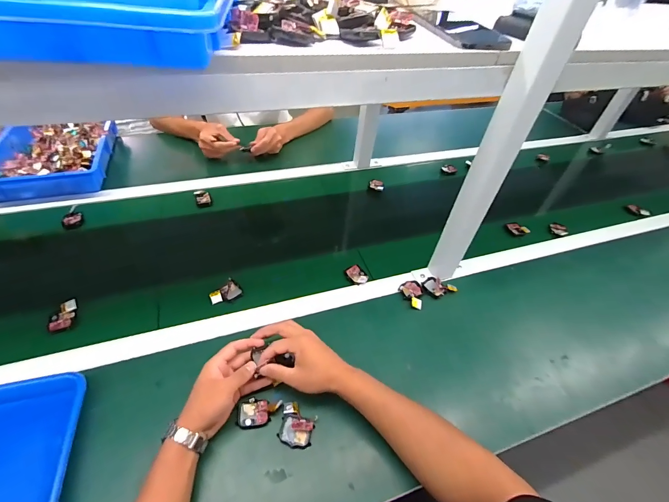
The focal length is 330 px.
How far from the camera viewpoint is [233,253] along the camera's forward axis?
83.4 cm

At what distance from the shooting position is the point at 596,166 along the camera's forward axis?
109.9 cm

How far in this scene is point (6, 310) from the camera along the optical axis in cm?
87.6

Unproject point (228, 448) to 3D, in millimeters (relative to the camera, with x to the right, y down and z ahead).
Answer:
(-143, 267, 439)

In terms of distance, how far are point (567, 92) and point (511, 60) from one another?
107.3 centimetres

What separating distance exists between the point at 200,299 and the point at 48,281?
29.47 inches

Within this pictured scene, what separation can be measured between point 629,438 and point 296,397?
1.198 metres

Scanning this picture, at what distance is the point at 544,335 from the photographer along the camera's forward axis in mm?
596

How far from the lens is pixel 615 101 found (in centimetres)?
105.0

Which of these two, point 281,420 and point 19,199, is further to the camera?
point 19,199

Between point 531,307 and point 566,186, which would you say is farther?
point 566,186

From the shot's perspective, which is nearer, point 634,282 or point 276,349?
point 276,349

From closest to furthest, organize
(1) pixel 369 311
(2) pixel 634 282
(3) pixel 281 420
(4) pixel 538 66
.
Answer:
(4) pixel 538 66 → (3) pixel 281 420 → (1) pixel 369 311 → (2) pixel 634 282

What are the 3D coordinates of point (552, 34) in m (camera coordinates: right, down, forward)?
(0.247, -0.245, 0.369)

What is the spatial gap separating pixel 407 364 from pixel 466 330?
132 millimetres

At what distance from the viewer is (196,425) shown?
407 millimetres

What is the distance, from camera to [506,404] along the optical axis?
0.508 meters

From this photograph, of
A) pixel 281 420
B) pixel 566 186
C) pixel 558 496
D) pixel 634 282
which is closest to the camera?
pixel 281 420

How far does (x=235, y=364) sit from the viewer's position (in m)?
0.476

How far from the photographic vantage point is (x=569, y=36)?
0.369m

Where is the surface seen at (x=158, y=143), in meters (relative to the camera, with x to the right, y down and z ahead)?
(-0.549, -0.336, 1.014)

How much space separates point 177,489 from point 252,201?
2.009ft

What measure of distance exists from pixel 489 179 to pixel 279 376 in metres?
0.435
